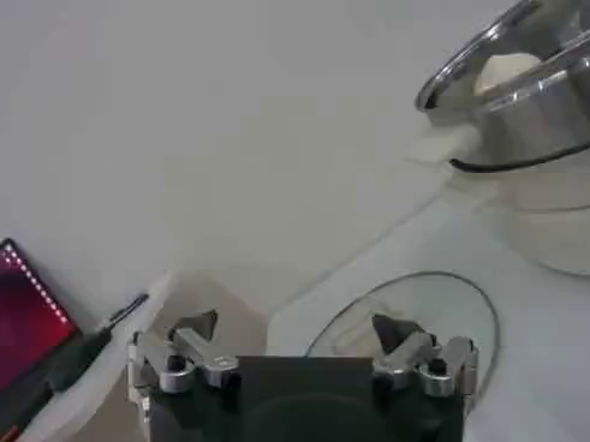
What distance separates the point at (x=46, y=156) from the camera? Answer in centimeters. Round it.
69
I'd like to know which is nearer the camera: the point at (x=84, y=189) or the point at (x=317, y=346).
point at (x=317, y=346)
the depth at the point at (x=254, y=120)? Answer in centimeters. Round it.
68
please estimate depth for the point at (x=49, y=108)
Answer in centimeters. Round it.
66
